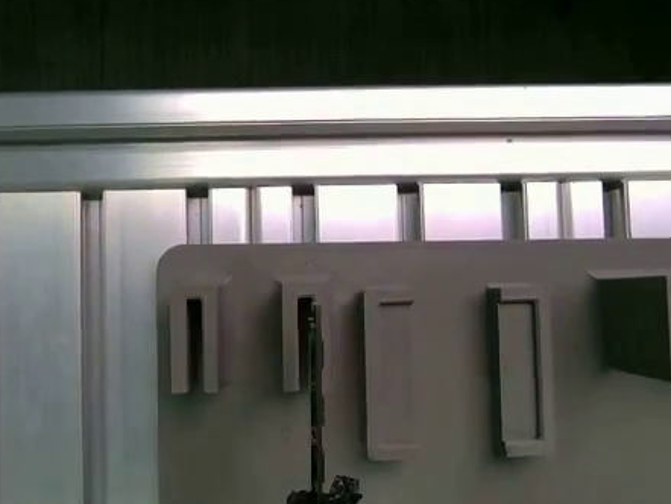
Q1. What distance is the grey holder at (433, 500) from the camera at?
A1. 22 centimetres.

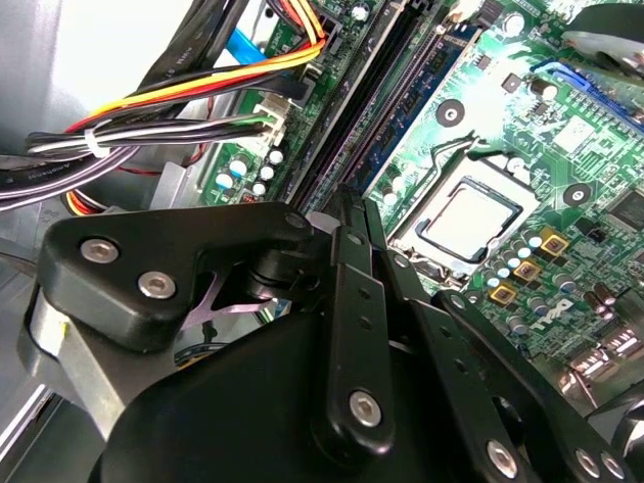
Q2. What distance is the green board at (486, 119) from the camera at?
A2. 17 centimetres.

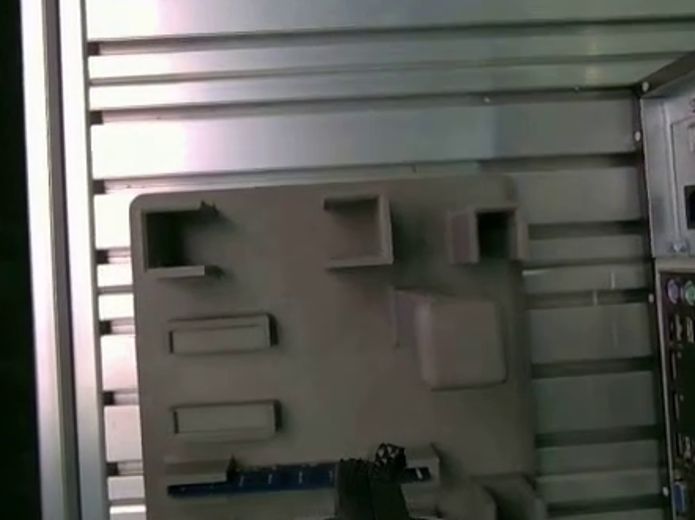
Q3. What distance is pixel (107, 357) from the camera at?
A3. 35 centimetres.

